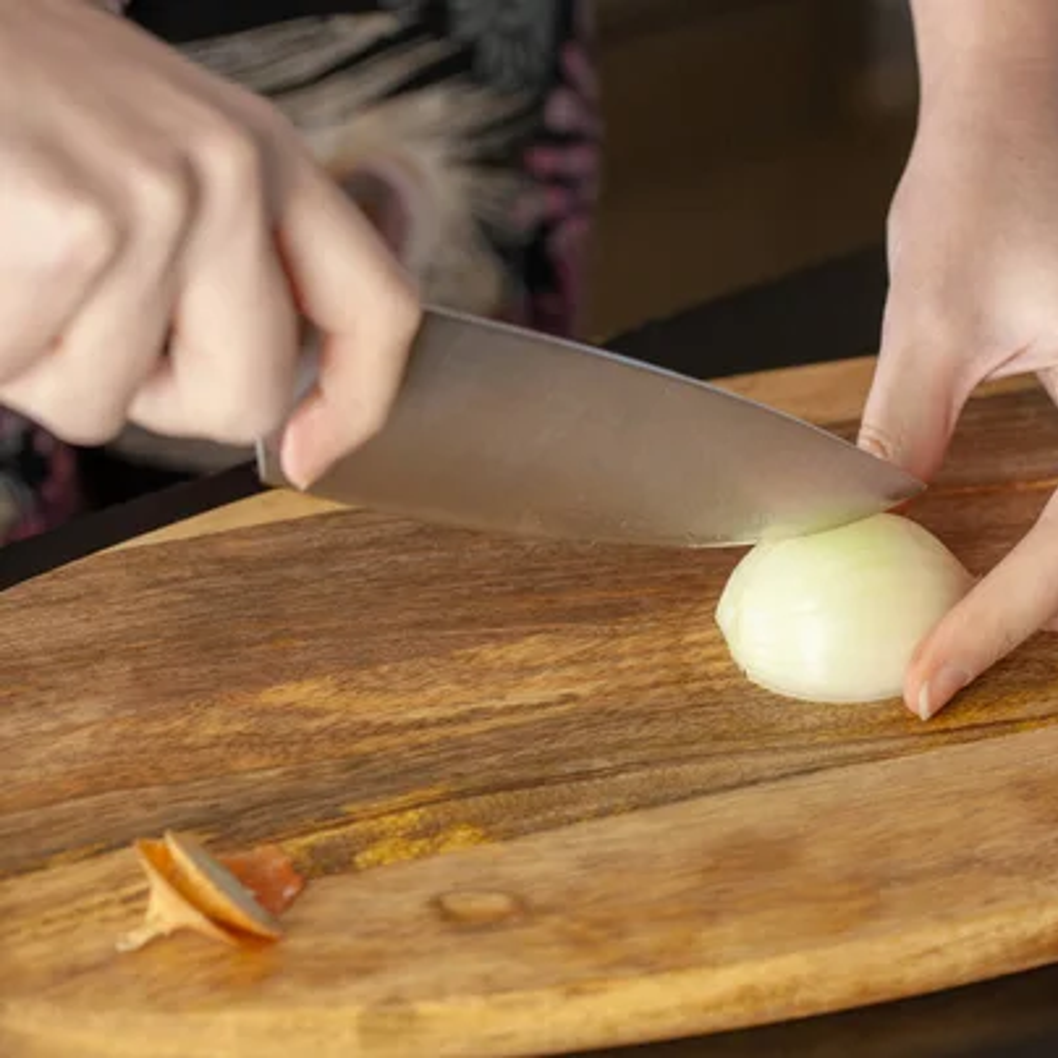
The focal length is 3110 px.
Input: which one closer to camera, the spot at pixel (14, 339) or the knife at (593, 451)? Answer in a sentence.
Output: The nearer one is the spot at pixel (14, 339).
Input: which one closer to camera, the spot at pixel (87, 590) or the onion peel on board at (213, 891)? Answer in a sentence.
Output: The nearer one is the onion peel on board at (213, 891).
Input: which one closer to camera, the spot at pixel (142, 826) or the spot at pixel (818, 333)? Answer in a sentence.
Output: The nearer one is the spot at pixel (142, 826).
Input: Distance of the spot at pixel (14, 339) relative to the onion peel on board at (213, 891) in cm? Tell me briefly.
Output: Approximately 16.5 cm.
